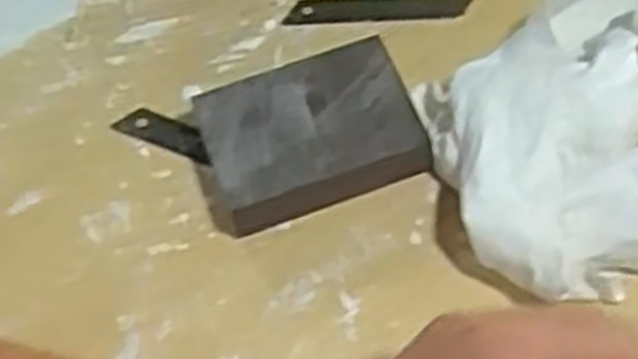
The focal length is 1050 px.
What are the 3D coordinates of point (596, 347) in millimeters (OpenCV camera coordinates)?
(92, 56, 349)

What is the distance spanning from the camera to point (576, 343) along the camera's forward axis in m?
0.347

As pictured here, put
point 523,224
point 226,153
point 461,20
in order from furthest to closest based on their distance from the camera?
point 461,20
point 226,153
point 523,224

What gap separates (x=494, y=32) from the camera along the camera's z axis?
53.8 centimetres

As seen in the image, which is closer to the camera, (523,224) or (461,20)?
(523,224)

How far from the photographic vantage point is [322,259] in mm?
488

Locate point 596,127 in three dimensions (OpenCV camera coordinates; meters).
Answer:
(0.125, -0.023, 0.467)

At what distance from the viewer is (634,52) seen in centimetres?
47.0

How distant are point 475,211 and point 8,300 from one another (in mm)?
222

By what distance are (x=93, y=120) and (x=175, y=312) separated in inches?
4.67

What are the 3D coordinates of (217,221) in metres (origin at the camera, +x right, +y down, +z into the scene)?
(-0.048, 0.020, 0.507)

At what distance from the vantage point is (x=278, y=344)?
476 mm

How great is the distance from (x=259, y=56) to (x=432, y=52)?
0.302 ft

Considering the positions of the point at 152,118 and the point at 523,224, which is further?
the point at 152,118

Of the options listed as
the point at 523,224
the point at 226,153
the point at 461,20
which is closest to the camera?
the point at 523,224

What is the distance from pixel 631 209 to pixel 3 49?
35.2cm

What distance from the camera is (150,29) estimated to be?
1.882 feet

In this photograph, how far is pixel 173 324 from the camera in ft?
1.596

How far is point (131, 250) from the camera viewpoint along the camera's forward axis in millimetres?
506

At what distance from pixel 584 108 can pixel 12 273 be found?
27.8 centimetres

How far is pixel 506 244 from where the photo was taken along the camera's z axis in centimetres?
44.4

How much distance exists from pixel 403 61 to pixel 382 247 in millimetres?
102
